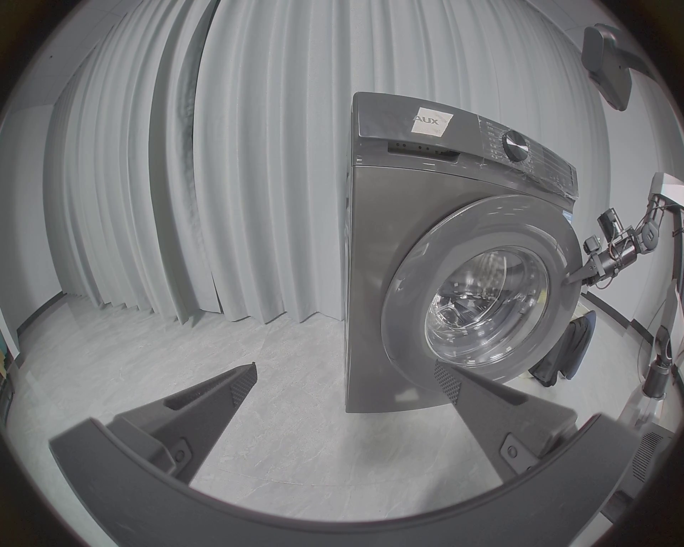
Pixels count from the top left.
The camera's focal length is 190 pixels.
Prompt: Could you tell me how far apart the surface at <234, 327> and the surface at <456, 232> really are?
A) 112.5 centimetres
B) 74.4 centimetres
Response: A

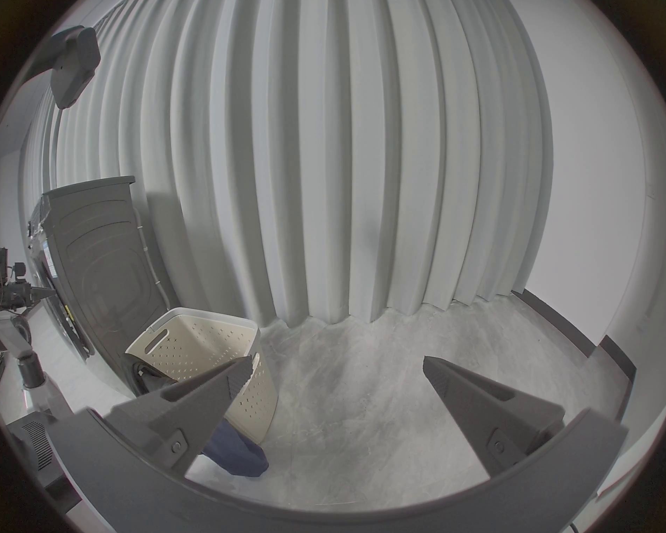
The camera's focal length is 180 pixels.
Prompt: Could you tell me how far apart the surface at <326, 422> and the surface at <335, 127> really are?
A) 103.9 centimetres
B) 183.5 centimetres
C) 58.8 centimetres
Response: A

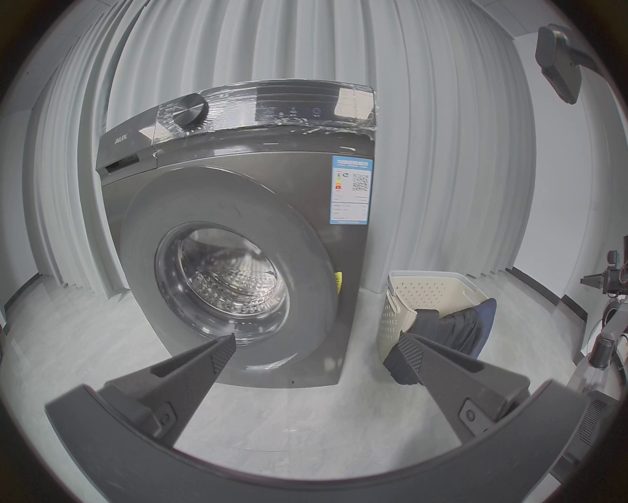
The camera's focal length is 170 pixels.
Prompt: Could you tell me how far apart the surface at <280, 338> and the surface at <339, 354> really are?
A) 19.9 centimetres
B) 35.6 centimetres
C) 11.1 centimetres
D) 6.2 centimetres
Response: A

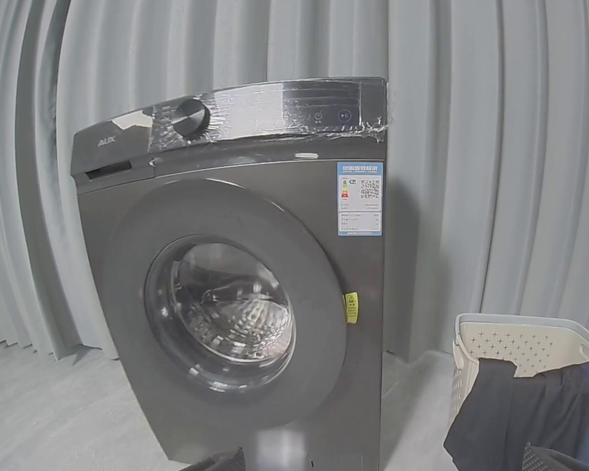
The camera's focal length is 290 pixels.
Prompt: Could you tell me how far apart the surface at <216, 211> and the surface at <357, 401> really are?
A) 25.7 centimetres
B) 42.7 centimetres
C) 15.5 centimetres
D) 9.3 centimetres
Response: B

